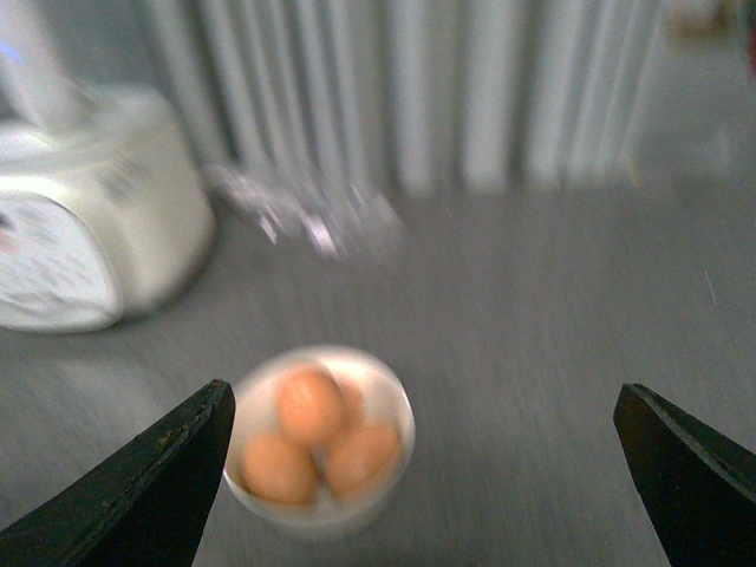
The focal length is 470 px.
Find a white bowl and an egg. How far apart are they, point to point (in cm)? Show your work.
White bowl: at (332, 519), depth ~ 25.0 cm
Egg: at (279, 471), depth ~ 26.8 cm
Gap across the image ~ 3.7 cm
Depth gap = 26.8 - 25.0 = 1.8 cm
Straight-line distance = sqrt(gap across the image**2 + depth gap**2) = sqrt(3.7**2 + 1.8**2) = 4.1 cm
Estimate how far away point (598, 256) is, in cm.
50.0
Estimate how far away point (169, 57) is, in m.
0.52
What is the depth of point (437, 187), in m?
0.67
